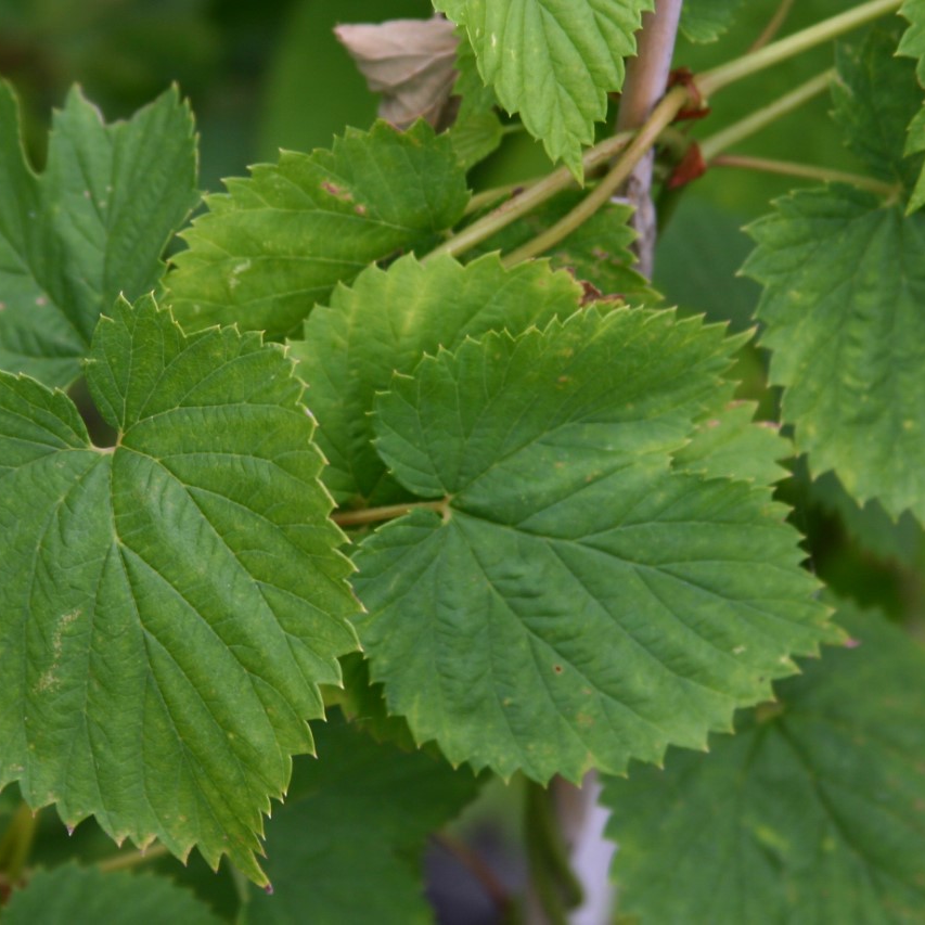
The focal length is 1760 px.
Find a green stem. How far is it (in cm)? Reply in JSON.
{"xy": [529, 198], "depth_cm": 31.6}
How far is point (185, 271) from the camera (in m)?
0.313
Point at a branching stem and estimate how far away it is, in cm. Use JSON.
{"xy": [806, 172], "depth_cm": 34.7}
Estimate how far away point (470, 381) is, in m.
0.306
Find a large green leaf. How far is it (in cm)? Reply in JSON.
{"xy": [128, 581], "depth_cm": 29.1}
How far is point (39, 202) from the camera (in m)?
0.348
